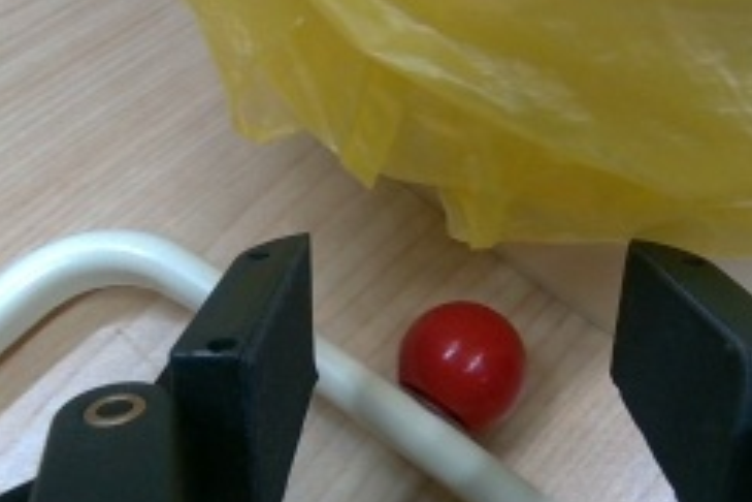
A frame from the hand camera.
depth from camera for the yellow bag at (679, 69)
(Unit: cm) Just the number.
6.6

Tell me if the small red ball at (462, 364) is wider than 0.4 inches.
yes

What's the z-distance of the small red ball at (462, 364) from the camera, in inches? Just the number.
4.9

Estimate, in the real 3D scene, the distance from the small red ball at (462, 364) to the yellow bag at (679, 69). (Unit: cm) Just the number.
7.1

